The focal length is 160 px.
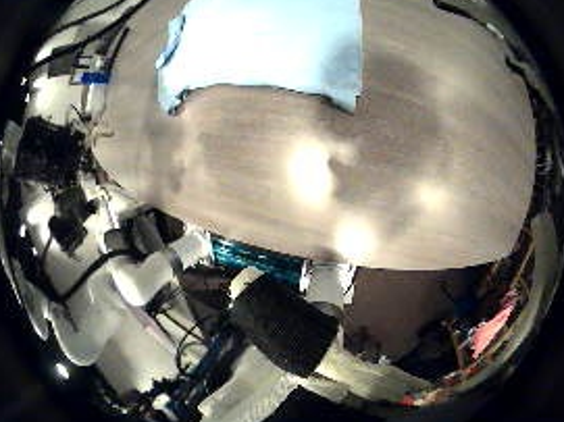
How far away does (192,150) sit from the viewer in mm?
327

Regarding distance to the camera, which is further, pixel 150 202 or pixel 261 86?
pixel 150 202

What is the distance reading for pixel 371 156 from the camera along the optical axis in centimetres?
22.4

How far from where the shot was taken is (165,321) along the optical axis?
288.7 centimetres

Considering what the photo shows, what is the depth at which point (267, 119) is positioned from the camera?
0.254 m

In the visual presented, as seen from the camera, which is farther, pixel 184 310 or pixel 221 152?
pixel 184 310

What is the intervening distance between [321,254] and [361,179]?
166 millimetres

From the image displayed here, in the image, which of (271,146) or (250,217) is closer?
(271,146)

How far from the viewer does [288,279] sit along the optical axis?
47.7cm

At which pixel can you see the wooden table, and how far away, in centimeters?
(371, 181), 23.7 centimeters

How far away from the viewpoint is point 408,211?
0.231 meters

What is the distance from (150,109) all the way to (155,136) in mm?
96

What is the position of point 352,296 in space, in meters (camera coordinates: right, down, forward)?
(0.624, 0.768, 1.239)

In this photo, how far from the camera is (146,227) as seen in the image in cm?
121.0

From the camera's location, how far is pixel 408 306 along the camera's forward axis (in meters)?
1.104

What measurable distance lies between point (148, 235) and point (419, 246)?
6.162 ft

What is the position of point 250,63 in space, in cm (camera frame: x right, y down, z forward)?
(-6.0, -28.0, 21.9)

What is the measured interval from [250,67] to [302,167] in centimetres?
22.1
